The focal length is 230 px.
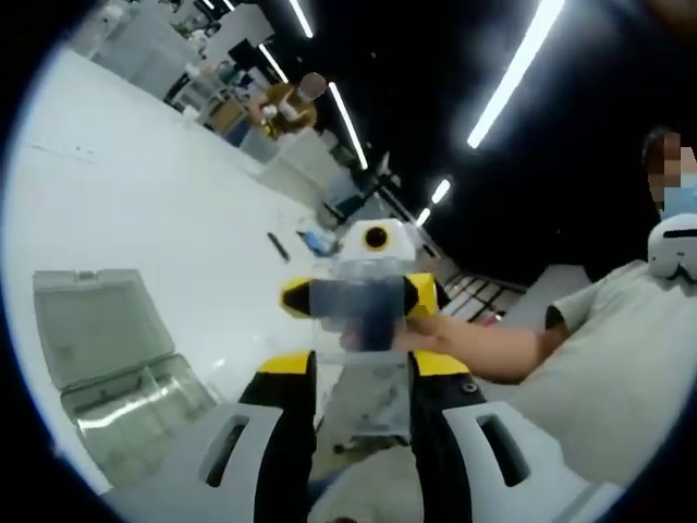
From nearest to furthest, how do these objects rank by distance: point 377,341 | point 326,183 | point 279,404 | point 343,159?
point 279,404, point 377,341, point 326,183, point 343,159

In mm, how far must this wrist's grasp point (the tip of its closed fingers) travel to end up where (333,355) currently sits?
23

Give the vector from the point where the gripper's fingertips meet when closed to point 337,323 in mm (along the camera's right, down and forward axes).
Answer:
(-7, -18, -18)

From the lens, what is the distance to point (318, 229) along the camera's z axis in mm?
1387

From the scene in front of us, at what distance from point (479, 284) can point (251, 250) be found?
17.010 feet

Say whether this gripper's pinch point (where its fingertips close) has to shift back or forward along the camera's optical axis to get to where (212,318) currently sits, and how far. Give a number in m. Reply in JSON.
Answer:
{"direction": "forward", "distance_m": 0.171}

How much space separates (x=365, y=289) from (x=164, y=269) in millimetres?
335

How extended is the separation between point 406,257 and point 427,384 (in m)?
0.164

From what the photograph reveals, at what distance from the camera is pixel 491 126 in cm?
200.0

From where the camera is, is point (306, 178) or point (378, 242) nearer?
point (378, 242)

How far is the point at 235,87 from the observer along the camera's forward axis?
2677 mm

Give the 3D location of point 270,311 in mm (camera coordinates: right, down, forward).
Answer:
(-181, 119, 445)

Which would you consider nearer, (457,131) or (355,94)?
(457,131)

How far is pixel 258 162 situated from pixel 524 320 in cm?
298.4

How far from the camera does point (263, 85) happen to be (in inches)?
118.49

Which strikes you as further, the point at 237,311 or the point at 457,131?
the point at 457,131

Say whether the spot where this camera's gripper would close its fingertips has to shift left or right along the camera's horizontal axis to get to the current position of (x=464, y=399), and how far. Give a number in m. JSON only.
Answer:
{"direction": "right", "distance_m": 0.039}

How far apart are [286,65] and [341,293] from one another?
191.96 inches

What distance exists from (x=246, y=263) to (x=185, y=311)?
24.6 cm

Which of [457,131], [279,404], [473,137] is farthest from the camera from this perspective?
[457,131]

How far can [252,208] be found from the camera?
29.17 inches

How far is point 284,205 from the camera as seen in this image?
1.161 metres

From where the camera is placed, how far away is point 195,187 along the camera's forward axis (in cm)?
48.3

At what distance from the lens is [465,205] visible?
4.278 metres

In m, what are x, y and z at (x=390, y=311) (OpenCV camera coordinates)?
(0.015, 0.027, 0.106)

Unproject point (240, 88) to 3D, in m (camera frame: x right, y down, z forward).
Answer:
(-1.969, -2.748, 2.755)

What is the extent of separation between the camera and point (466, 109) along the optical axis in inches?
99.69
